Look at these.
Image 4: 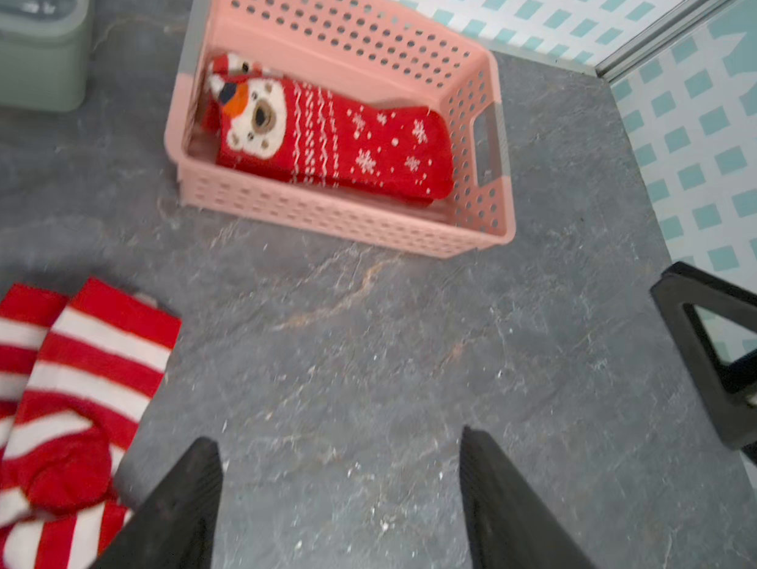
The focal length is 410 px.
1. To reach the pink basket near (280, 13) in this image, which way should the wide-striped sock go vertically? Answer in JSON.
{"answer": "up"}
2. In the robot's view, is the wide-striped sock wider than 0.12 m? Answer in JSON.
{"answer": false}
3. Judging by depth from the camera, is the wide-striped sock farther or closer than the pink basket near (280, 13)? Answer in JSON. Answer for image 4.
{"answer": "closer"}
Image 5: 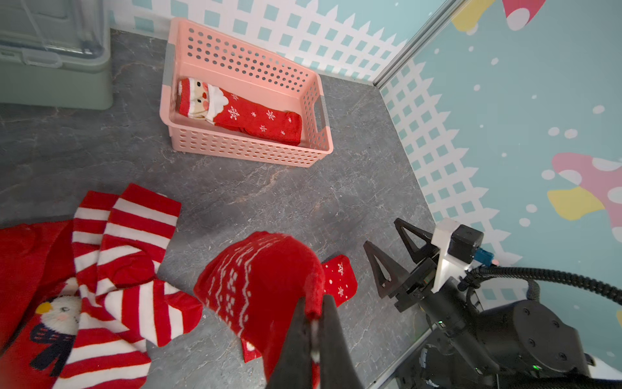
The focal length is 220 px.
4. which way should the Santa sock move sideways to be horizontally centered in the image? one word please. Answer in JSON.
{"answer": "right"}
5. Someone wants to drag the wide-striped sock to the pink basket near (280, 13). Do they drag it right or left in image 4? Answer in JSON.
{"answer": "right"}
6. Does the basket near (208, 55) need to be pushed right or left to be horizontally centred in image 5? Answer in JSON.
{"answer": "right"}
